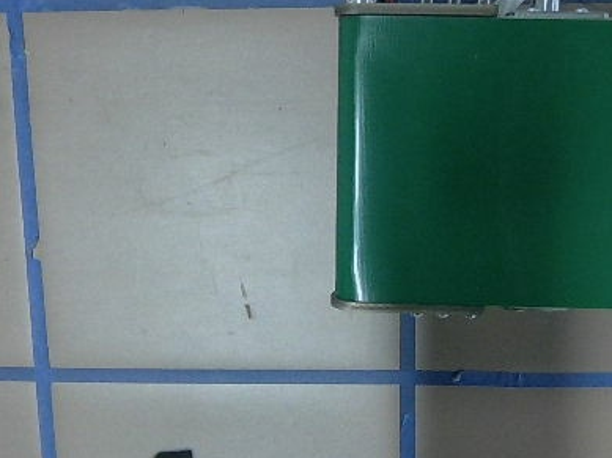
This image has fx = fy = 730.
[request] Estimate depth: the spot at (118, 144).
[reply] about 0.462 metres
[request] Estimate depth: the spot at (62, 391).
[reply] about 0.500 metres
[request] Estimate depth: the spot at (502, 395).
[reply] about 0.467 metres
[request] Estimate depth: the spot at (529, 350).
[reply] about 0.459 metres
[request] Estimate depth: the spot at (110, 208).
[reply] about 0.471 metres
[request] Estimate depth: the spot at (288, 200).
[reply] about 0.457 metres
